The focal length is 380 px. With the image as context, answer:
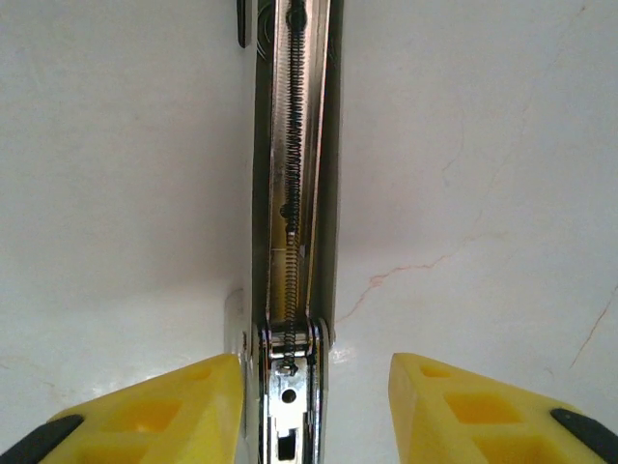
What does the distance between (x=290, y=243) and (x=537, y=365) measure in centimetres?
13.0

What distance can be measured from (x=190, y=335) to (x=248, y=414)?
3.2cm

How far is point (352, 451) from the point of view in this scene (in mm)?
146

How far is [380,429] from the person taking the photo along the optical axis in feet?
0.482

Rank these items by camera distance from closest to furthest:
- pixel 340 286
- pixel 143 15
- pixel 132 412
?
1. pixel 132 412
2. pixel 143 15
3. pixel 340 286

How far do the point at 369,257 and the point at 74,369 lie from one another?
0.100 metres

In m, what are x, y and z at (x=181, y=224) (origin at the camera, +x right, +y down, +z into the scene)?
(-0.039, -0.002, 0.114)

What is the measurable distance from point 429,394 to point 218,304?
7.4cm

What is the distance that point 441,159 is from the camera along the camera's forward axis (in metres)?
0.129

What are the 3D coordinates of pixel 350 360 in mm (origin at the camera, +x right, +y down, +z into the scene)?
(15, 47, 137)

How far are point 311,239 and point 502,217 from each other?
0.274 ft

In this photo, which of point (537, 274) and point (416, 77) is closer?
point (416, 77)

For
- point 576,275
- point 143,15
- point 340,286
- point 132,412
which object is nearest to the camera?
point 132,412

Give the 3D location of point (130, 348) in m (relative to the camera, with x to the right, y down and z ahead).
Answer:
(-0.056, 0.037, 0.119)

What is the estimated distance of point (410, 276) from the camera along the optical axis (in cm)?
13.6

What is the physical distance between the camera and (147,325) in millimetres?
118

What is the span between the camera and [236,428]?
8.8cm

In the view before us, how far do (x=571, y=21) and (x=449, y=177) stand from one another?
0.220ft

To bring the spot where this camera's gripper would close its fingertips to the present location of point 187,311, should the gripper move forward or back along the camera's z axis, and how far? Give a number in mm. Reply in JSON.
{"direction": "forward", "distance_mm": 27}

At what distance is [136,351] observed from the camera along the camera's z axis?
0.392ft

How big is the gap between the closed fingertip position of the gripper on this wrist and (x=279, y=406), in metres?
0.016

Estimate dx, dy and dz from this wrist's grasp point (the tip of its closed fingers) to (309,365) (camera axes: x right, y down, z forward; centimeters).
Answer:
(-0.2, 0.1, 0.7)

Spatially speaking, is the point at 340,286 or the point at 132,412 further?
the point at 340,286

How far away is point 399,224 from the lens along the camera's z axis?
0.130 metres

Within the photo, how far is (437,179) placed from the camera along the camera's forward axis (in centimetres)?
13.0

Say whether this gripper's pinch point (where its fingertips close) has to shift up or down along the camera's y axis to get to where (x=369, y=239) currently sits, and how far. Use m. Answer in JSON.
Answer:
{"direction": "up", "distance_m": 0.032}

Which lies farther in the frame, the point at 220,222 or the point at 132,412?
the point at 220,222
